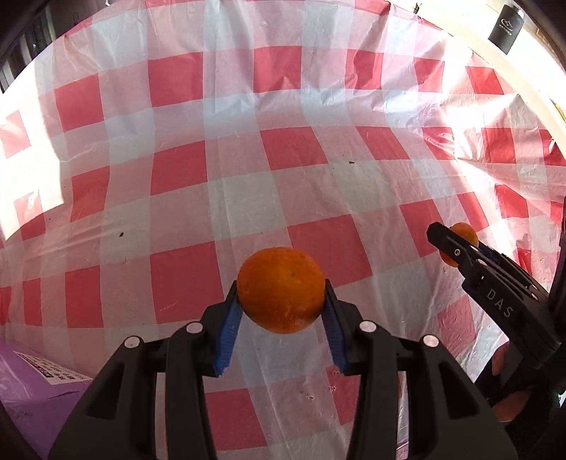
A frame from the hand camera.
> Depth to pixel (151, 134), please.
Approximately 18.8 cm.
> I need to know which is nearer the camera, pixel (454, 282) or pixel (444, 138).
Pixel (454, 282).
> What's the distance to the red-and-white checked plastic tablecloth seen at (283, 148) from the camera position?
It's roughly 20.2 cm from the lens.
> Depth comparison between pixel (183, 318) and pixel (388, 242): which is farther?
The more distant is pixel (388, 242).
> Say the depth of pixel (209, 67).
The depth is 15.8 cm.
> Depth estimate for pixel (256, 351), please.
Somewhere near 13.4 cm.
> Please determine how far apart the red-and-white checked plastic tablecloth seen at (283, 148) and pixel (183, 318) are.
The distance is about 17.3 cm.
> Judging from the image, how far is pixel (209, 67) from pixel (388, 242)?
My estimate is 23.6 cm.
